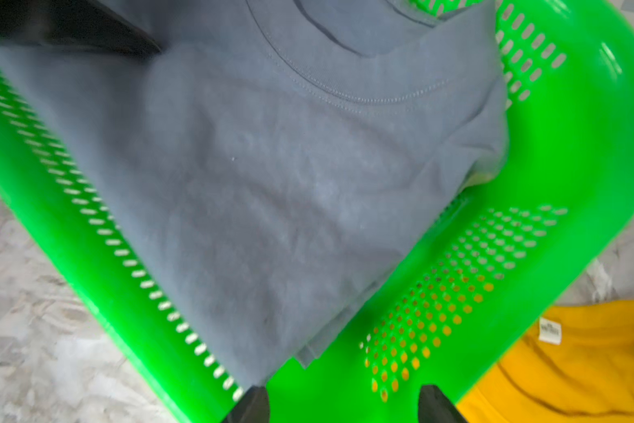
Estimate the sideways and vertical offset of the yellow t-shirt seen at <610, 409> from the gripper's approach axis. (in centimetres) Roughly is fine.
It's 18cm right and 9cm down in the gripper's frame.
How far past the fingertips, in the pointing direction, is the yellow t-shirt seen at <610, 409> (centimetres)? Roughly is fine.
About 6cm.
